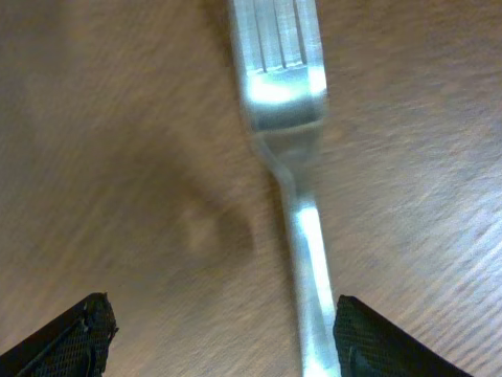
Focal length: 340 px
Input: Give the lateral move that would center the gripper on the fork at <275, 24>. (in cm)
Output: right: 1.9
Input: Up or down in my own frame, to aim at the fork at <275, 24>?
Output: up
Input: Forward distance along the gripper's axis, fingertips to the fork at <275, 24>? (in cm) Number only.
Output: 5.9
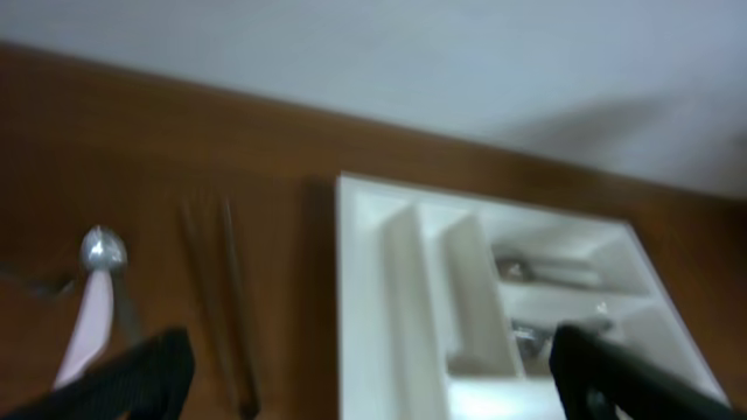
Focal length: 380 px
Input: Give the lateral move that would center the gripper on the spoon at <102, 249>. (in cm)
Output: left: 25.0
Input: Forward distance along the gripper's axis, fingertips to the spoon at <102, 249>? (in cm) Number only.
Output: 22.3
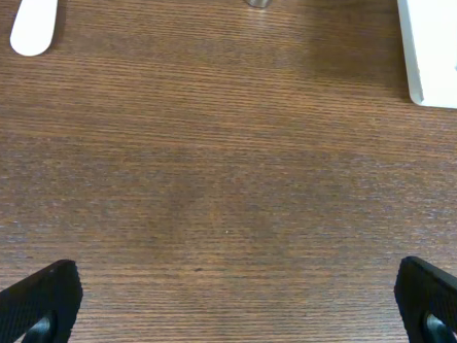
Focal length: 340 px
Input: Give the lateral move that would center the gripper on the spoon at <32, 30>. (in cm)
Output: left: 12.0
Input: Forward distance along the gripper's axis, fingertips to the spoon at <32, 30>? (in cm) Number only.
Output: 13.4
